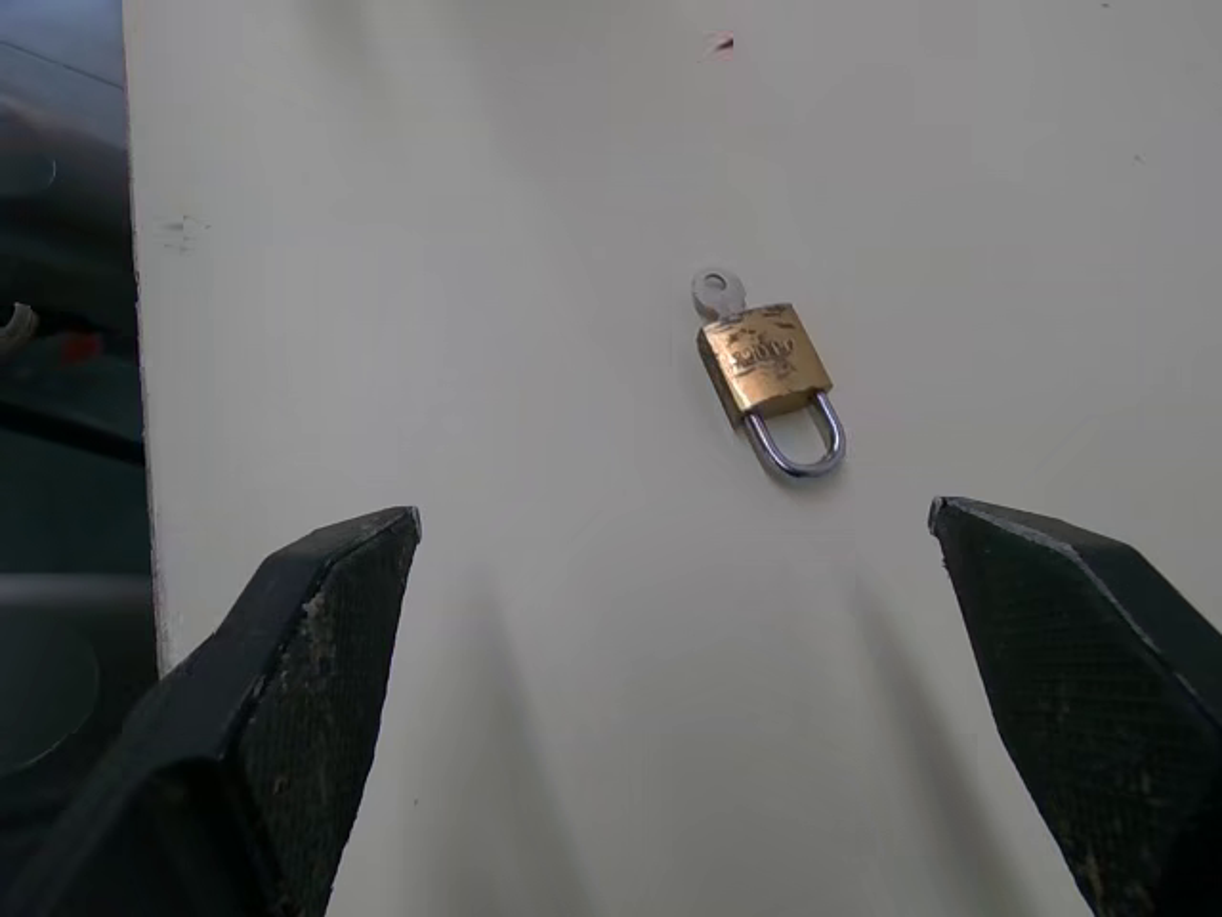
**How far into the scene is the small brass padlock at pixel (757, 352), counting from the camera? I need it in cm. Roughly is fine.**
~17 cm.

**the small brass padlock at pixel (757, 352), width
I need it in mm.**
~24 mm.

